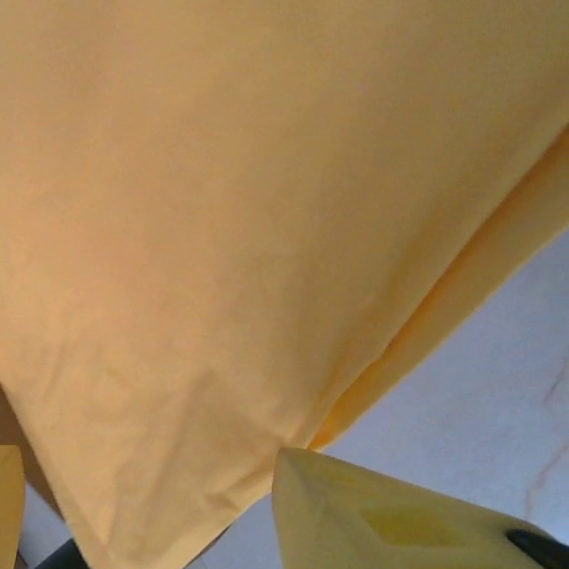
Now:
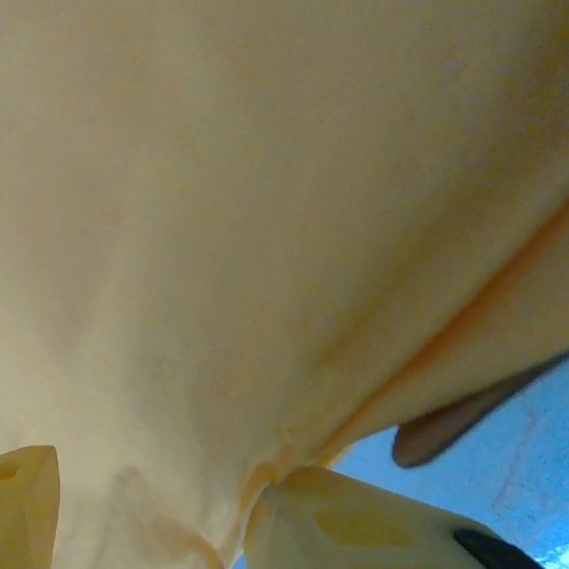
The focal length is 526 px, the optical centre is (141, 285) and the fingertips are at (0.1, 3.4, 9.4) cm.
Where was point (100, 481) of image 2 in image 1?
[180, 385]
